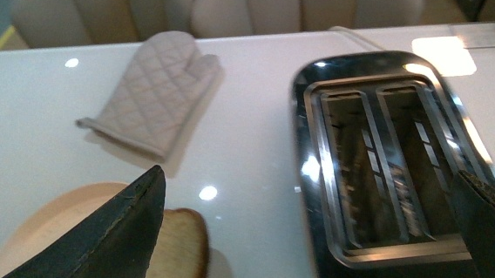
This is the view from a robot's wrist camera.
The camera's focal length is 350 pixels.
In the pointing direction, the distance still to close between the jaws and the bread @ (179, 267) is 145 mm.
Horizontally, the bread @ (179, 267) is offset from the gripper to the left.
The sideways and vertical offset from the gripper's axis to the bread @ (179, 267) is 111 mm left and 253 mm down.
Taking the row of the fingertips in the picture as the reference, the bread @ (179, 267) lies below it.
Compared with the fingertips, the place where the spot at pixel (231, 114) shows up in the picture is higher.
